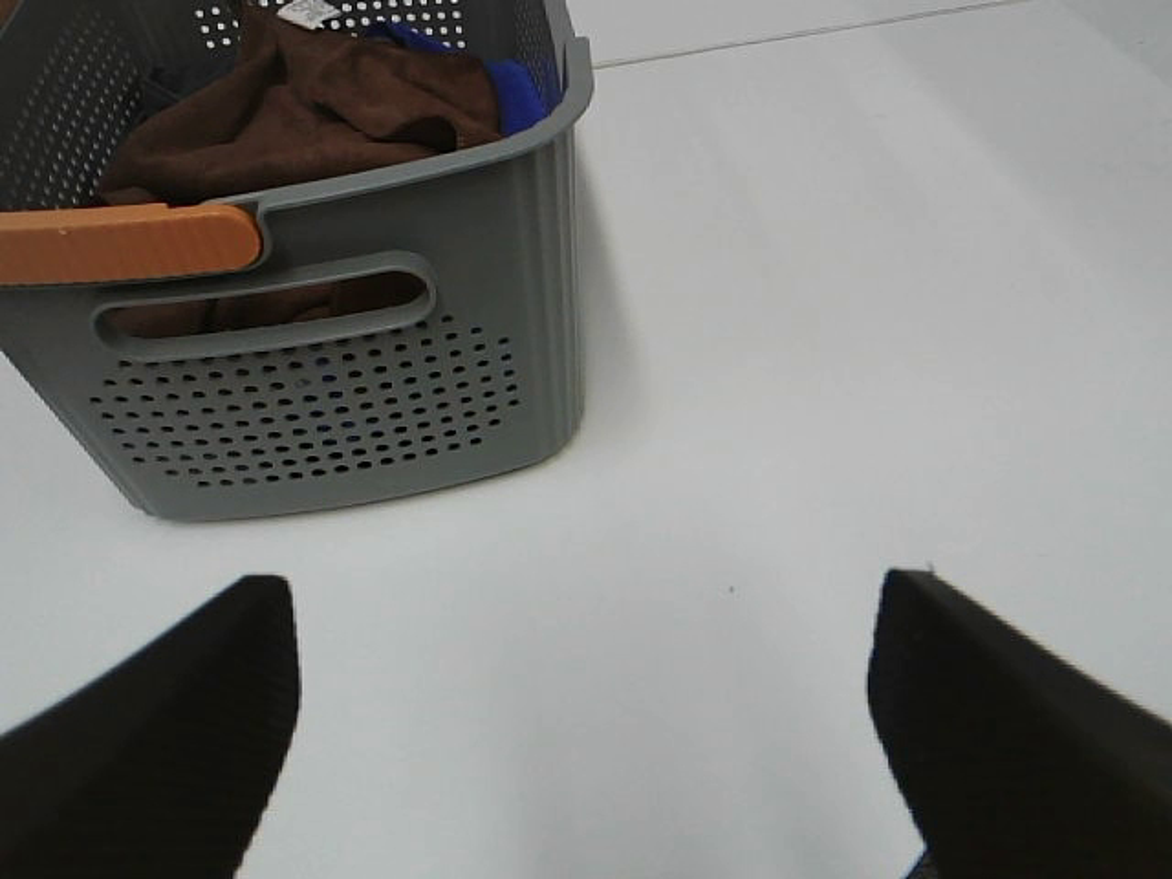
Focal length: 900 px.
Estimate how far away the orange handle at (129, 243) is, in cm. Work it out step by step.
True span ≈ 2.4 cm
Opposite edges: (127, 207), (132, 278)
Span in pixels = √((132 − 127)² + (278 − 207)²) = 71 px
Depth = focal length × true span ÷ span in pixels = 900 × 2.4 ÷ 71 = 30.4 cm
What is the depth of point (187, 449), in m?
0.390
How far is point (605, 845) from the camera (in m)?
0.339
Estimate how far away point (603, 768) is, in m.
0.358
